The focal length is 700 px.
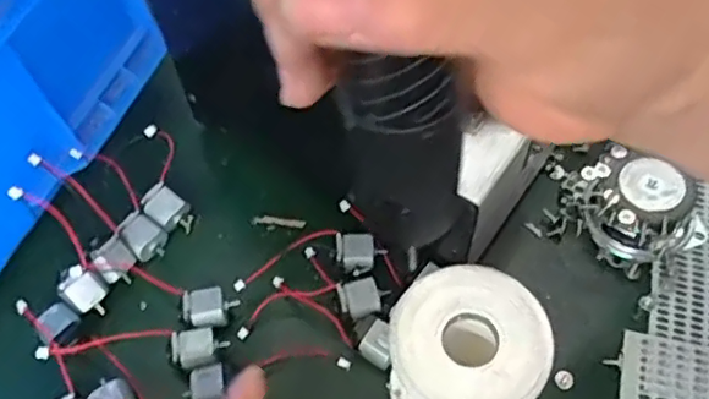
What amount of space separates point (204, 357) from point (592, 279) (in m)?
0.195

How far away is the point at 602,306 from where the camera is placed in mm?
349

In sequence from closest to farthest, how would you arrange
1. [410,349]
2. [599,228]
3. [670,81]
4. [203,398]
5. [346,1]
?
[346,1]
[670,81]
[410,349]
[203,398]
[599,228]

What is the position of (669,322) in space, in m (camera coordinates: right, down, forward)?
(0.152, 0.059, 0.339)

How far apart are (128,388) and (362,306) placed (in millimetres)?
115

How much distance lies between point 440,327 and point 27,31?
0.266 metres

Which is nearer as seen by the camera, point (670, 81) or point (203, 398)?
point (670, 81)

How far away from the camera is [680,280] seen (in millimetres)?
345

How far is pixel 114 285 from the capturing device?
36.4 cm

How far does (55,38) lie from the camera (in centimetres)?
37.9

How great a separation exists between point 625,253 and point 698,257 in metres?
0.034

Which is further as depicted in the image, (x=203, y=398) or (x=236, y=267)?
(x=236, y=267)

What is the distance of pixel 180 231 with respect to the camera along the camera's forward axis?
1.252ft

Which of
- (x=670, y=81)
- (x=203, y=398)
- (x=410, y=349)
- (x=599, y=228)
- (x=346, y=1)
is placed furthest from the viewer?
(x=599, y=228)

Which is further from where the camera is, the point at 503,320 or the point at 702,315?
the point at 702,315

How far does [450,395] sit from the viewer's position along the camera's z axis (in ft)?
0.882

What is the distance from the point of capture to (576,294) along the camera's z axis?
0.353 metres

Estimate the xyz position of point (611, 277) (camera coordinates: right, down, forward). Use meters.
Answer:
(0.130, 0.039, 0.356)

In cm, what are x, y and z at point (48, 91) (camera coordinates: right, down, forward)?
(-16.5, -5.8, 38.0)

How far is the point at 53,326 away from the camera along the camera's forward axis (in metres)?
0.339

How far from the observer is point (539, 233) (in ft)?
1.209

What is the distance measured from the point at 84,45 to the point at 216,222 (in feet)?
0.396

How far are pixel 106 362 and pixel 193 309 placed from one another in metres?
0.051
